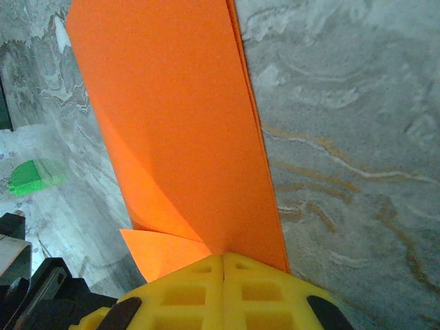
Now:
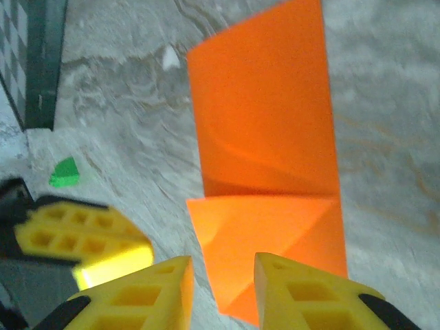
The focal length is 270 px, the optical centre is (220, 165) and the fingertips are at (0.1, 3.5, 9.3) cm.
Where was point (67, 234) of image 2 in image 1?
out of view
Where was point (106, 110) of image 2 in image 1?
[36, 107]
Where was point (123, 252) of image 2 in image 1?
out of view
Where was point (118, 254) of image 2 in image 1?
out of view
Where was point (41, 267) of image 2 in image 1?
out of view
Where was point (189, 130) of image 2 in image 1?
[99, 135]
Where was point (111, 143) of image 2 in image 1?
[49, 146]
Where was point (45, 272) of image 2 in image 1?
out of view
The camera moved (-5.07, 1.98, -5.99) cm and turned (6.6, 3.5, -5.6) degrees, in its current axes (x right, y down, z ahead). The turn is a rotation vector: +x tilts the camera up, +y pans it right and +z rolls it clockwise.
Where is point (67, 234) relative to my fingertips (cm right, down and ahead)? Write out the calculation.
Match in image 1: out of view, so can't triangulate
Estimated depth ≈ 13.2 cm
Right of the camera = (x − centre x) × depth ÷ focal length = (67 − 220) × 13.2 ÷ 270 = -7.5 cm
Down from the camera = (y − centre y) × depth ÷ focal length = (234 − 165) × 13.2 ÷ 270 = 3.4 cm
From the fingertips = (right, down, depth) − fingertips = (-7.5, 3.4, 13.2) − (0.1, 3.5, 9.3) = (-7.6, -0.1, 3.9) cm
Would the fingertips close on that exact spot? no
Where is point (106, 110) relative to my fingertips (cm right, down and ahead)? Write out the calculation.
Match in image 1: (36, 107)
Lens distortion: small
Without the rotation = (36, 107) rotated by (-6.6, -3.5, 5.6) degrees = (21, 118)
Shift in x = 21 − 106 = -85 px
Pixels from centre = 21 − 220 = -199 px
Depth = (focal length × move right − pixels from centre × move ahead) ÷ shift = (270 × (-5.07) − (-199) × (-5.99)) ÷ (-85) = (-1368.9 − 1192.01) ÷ (-85) = -2560.91 ÷ (-85) = 30.1 cm
Right of the camera = (x − centre x) × depth ÷ focal length = (106 − 220) × 30.1 ÷ 270 = -12.7 cm
Down from the camera = (y − centre y) × depth ÷ focal length = (110 − 165) × 30.1 ÷ 270 = -6.1 cm
From the fingertips = (right, down, depth) − fingertips = (-12.7, -6.1, 30.1) − (0.1, 3.5, 9.3) = (-12.8, -9.6, 20.8) cm
Would the fingertips close on that exact spot? no
